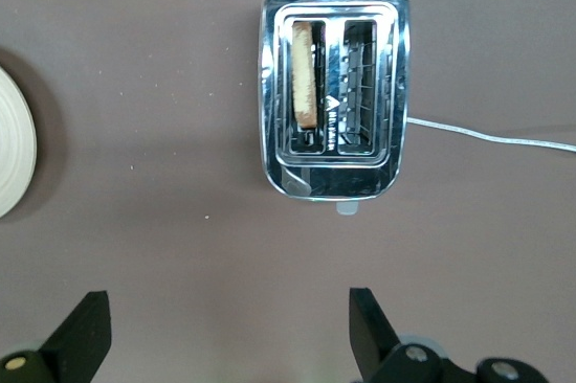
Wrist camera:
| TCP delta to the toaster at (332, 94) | 93 mm right; 86 mm up; 273 mm forward. |
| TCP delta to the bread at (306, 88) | 61 mm right; 91 mm up; 245 mm forward. |
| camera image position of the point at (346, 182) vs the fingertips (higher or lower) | Higher. |
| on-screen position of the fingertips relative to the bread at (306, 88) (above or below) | Below. |
